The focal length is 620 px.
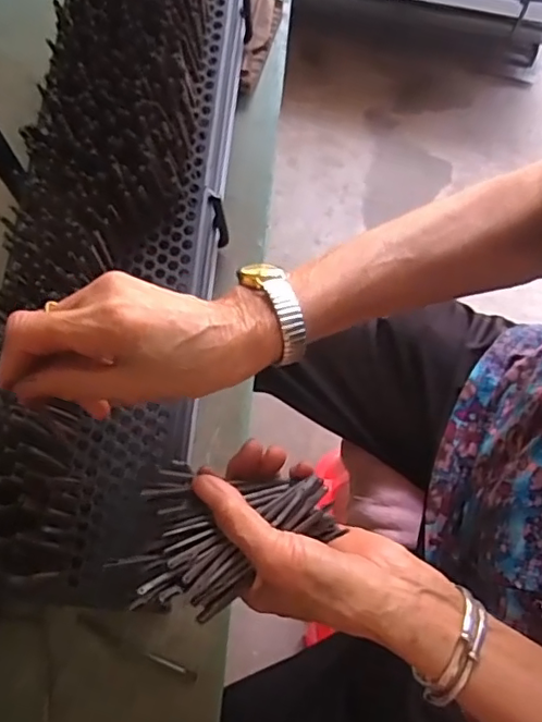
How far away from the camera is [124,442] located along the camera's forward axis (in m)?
0.410

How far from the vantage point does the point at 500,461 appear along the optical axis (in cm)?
46.2

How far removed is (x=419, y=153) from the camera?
4.466ft

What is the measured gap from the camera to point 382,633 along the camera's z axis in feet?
1.021

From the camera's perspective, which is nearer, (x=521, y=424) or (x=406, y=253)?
(x=406, y=253)

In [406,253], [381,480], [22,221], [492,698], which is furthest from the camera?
[381,480]

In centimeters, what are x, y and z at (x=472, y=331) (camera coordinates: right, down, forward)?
(18.2, -2.5, 56.1)

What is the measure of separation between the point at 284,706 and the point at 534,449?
0.304m

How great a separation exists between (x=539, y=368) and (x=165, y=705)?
1.236 feet

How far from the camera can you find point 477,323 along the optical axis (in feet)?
1.859

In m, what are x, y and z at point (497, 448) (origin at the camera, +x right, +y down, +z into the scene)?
(0.176, 0.068, 0.476)

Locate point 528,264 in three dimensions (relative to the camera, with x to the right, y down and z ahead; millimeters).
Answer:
(171, -63, 418)

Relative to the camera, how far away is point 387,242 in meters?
0.386

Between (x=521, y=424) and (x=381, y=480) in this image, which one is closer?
(x=521, y=424)

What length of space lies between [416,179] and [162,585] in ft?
3.869

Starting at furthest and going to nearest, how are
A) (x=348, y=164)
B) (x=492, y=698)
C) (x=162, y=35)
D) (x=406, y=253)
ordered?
(x=348, y=164)
(x=162, y=35)
(x=406, y=253)
(x=492, y=698)

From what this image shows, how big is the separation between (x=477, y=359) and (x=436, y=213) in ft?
0.634

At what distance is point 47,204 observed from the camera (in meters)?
0.437

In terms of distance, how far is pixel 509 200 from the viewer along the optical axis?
39.1cm

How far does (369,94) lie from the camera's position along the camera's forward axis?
1.439 meters

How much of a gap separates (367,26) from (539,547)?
4.030 ft

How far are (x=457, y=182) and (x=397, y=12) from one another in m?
0.344
